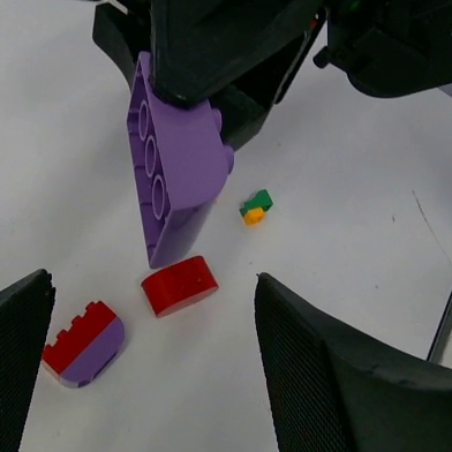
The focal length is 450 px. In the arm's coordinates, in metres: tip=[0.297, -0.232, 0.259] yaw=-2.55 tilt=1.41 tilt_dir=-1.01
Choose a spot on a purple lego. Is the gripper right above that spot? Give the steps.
Purple lego: at (182, 162)
Going straight down, the gripper lands at: (151, 279)
Offset right in the picture ≈ 0.000 m
Offset up in the picture ≈ 0.017 m
Picture right, in the arm's axes = (cos(yaw), sin(yaw)) = (cos(-2.55), sin(-2.55)) = (-0.830, -0.558)
Picture up, in the arm's axes = (-sin(yaw), cos(yaw)) = (0.558, -0.830)
Move = offset right × picture right + offset up × picture up = 0.000 × (-0.830, -0.558) + 0.017 × (0.558, -0.830) = (0.009, -0.014) m
Goal = tip + move = (0.297, -0.232) + (0.009, -0.014) = (0.306, -0.246) m
Length of the move = √(0.009² + (-0.014)²) = 0.017 m
Lined up (within 0.02 m)? 0.017 < 0.02, so yes
